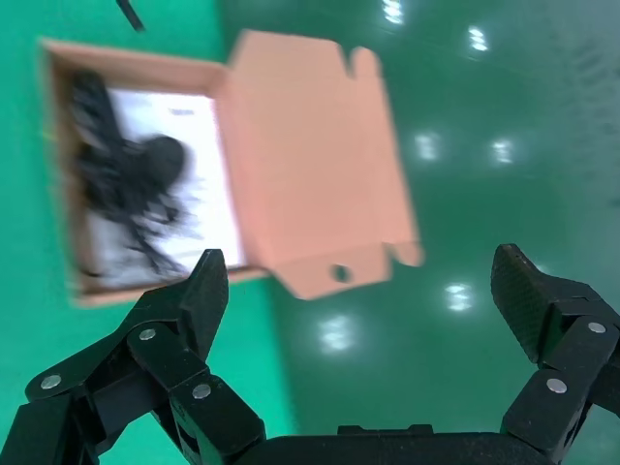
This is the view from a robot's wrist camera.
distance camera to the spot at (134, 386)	0.100 meters.
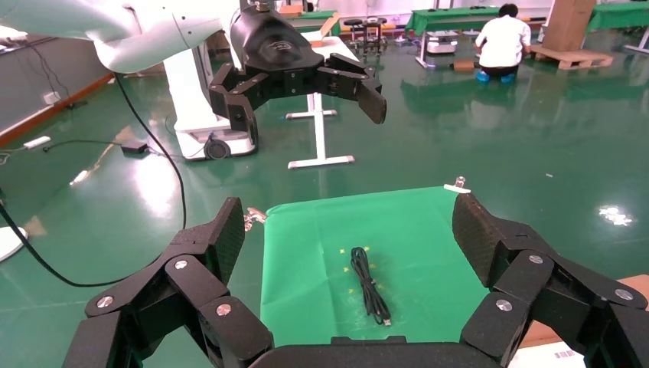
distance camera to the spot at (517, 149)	1.900 meters.
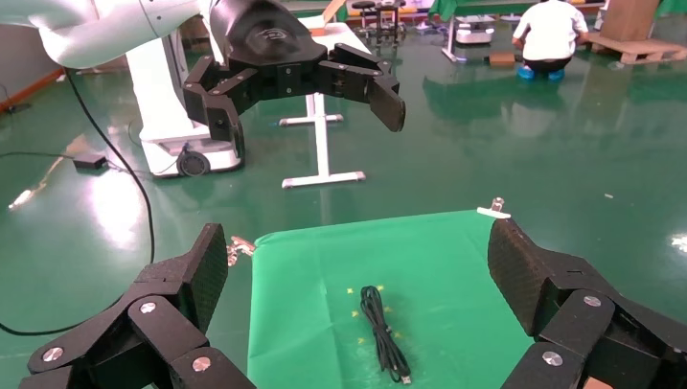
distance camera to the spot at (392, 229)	0.987 meters.
